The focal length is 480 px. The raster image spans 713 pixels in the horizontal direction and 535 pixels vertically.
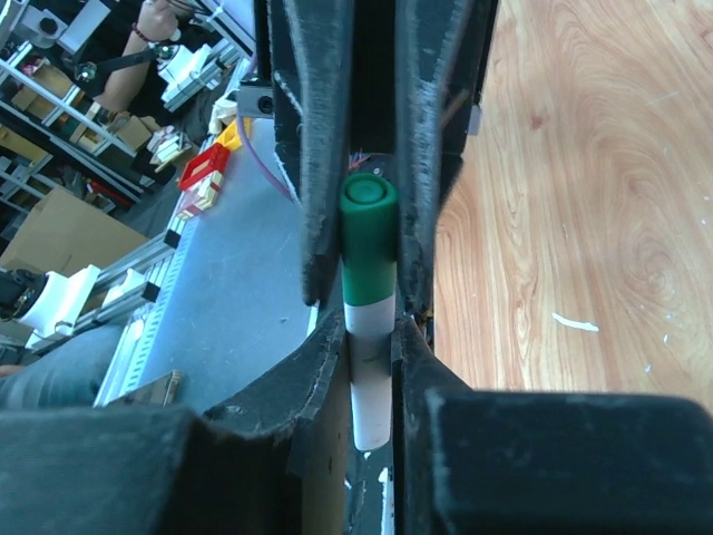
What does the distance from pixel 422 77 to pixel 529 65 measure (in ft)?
1.48

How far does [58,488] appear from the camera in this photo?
3.2cm

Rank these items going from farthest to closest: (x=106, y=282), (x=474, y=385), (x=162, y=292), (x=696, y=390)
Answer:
(x=106, y=282), (x=162, y=292), (x=474, y=385), (x=696, y=390)

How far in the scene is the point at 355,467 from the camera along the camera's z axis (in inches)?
14.49

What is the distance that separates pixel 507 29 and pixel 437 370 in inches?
21.84

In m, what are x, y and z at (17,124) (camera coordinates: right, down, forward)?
(-2.753, -1.167, 4.068)

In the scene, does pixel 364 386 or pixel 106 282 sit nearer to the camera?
pixel 364 386

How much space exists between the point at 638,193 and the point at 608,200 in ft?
0.07

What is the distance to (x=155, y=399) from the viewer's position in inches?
23.69

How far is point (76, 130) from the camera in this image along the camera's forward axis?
13.854 ft

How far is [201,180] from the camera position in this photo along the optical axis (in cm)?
88.7

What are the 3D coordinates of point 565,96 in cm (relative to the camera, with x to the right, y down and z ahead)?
(19.1, -15.6, 42.0)

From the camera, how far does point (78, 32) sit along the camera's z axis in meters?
0.81

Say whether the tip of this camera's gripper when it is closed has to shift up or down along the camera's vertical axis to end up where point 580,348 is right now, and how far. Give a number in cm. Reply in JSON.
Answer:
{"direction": "down", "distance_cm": 3.5}

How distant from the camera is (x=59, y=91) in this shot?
3976 millimetres

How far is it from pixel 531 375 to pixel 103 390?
68.3 centimetres

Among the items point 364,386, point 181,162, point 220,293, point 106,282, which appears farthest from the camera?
point 181,162

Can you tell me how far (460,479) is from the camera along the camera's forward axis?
3.1 centimetres

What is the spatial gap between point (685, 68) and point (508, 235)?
187 millimetres

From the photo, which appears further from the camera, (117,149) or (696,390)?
(117,149)

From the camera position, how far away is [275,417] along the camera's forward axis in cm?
7.2

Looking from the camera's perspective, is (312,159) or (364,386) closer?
(312,159)

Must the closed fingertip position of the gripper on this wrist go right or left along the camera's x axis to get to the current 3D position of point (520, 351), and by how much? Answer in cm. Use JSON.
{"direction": "right", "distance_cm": 10.9}

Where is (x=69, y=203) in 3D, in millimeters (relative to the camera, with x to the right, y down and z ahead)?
(-1939, -435, 3372)

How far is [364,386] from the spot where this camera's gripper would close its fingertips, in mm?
21

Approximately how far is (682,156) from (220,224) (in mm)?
648

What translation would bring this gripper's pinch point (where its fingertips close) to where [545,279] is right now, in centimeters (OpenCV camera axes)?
(13.3, -0.9, 19.1)
